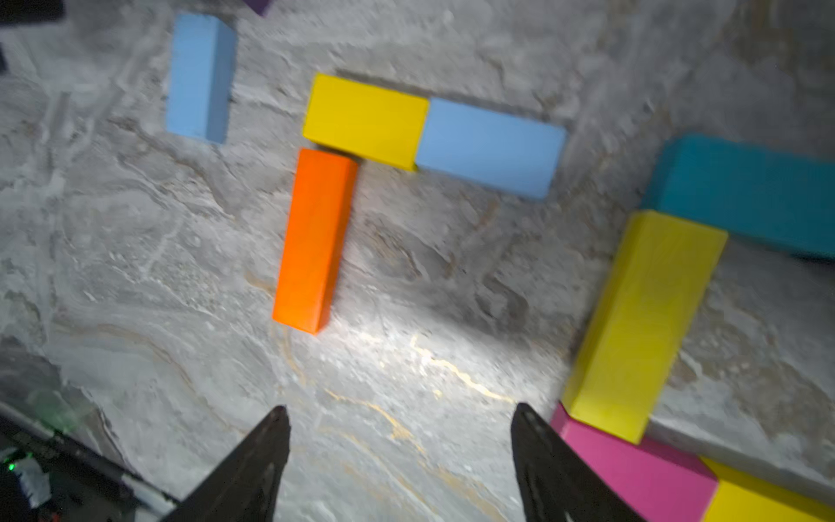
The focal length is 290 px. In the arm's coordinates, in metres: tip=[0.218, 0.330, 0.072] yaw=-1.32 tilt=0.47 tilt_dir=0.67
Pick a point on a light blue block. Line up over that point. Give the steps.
Light blue block: at (494, 149)
Spot straight below the gripper: (432, 352)
Error right in the picture ≈ 0.029 m
Error up in the picture ≈ 0.095 m
Picture right, in the arm's axes = (cos(yaw), sin(yaw)) = (cos(-1.32), sin(-1.32)) = (0.248, -0.969)
Picture up, in the arm's axes = (-sin(yaw), cos(yaw)) = (0.969, 0.248)
Move = error right * picture right + error up * picture up = 0.029 * (0.248, -0.969) + 0.095 * (0.969, 0.248) = (0.099, -0.005) m
New position = tip + move = (0.218, 0.330) + (0.099, -0.005) = (0.317, 0.325) m
Distance to move = sqrt(0.099^2 + (-0.005)^2) = 0.099 m
Lined up before moving (within 0.02 m)? 0.099 >= 0.02, so no
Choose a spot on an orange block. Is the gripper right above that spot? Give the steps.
Orange block: at (326, 172)
Spot straight below the gripper: (432, 352)
Error right in the picture ≈ -0.053 m
Error up in the picture ≈ 0.088 m
Picture right, in the arm's axes = (cos(yaw), sin(yaw)) = (cos(-1.32), sin(-1.32)) = (0.248, -0.969)
Picture up, in the arm's axes = (-sin(yaw), cos(yaw)) = (0.969, 0.248)
Move = error right * picture right + error up * picture up = -0.053 * (0.248, -0.969) + 0.088 * (0.969, 0.248) = (0.072, 0.073) m
New position = tip + move = (0.218, 0.330) + (0.072, 0.073) = (0.290, 0.403) m
Distance to move = sqrt(0.072^2 + 0.073^2) = 0.103 m
Lined up (within 0.02 m)? 0.103 >= 0.02, so no
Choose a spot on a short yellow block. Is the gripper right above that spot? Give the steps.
Short yellow block: at (746, 499)
Spot straight below the gripper: (432, 352)
Error right in the picture ≈ 0.131 m
Error up in the picture ≈ -0.041 m
Picture right, in the arm's axes = (cos(yaw), sin(yaw)) = (cos(-1.32), sin(-1.32)) = (0.248, -0.969)
Picture up, in the arm's axes = (-sin(yaw), cos(yaw)) = (0.969, 0.248)
Move = error right * picture right + error up * picture up = 0.131 * (0.248, -0.969) + (-0.041) * (0.969, 0.248) = (-0.007, -0.137) m
New position = tip + move = (0.218, 0.330) + (-0.007, -0.137) = (0.211, 0.193) m
Distance to move = sqrt((-0.007)^2 + (-0.137)^2) = 0.137 m
Lined up (within 0.02 m)? 0.137 >= 0.02, so no
